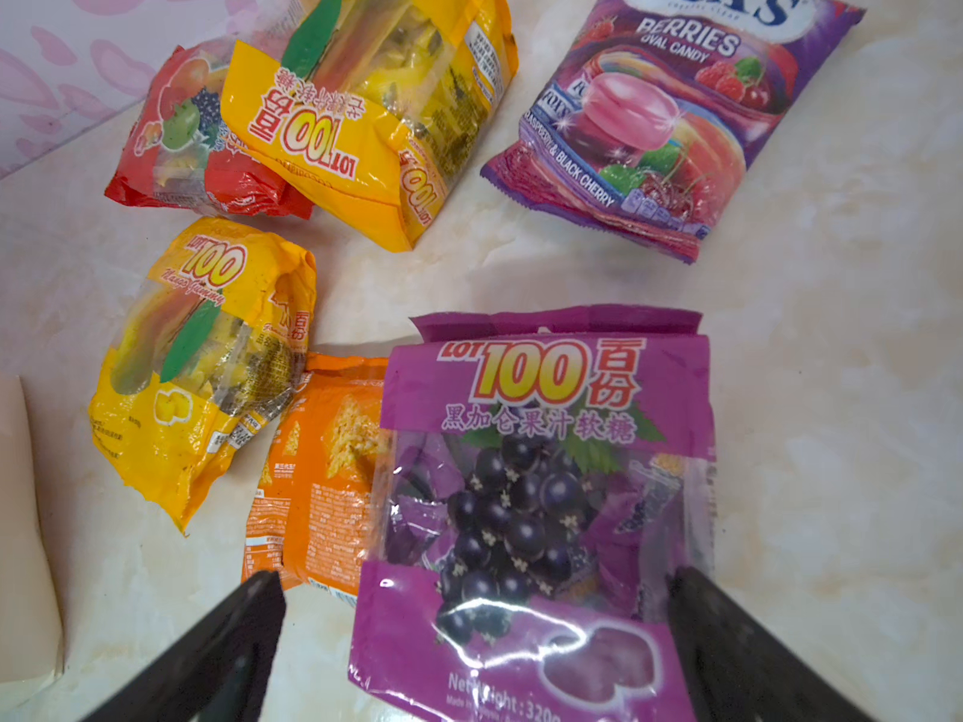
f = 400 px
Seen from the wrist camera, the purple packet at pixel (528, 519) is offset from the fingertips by 20 millimetres right.
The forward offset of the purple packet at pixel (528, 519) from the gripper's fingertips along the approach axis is 33 millimetres.
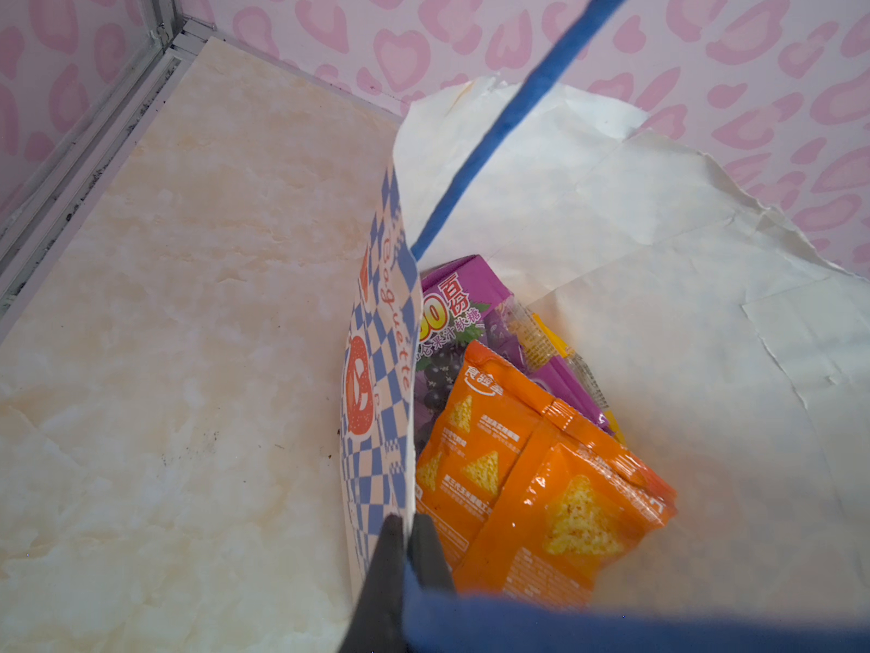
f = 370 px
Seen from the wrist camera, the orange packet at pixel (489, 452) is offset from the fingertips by 53 millimetres right.
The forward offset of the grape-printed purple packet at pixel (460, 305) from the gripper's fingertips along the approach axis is 185 millimetres.
